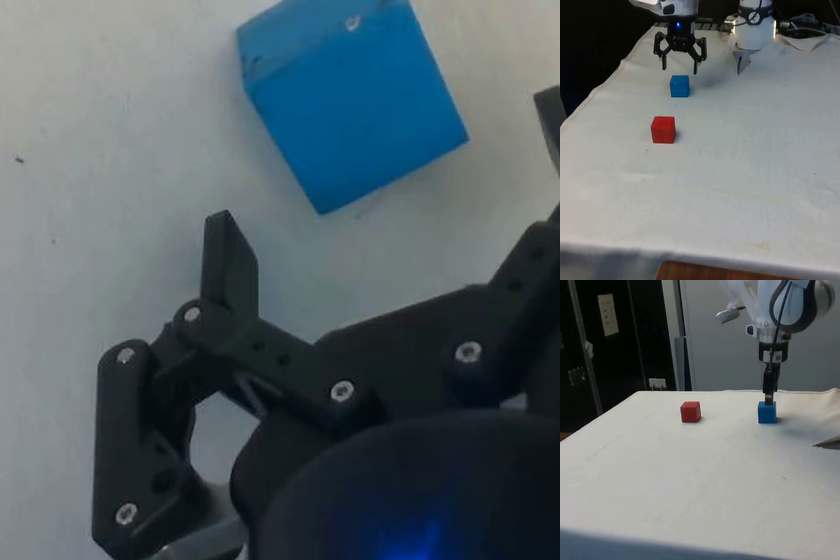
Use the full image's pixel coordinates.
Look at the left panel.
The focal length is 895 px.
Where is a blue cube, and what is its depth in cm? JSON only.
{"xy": [352, 78], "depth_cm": 24.8}
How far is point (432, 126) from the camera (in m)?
0.26
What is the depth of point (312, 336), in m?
0.36
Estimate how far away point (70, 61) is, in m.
0.29
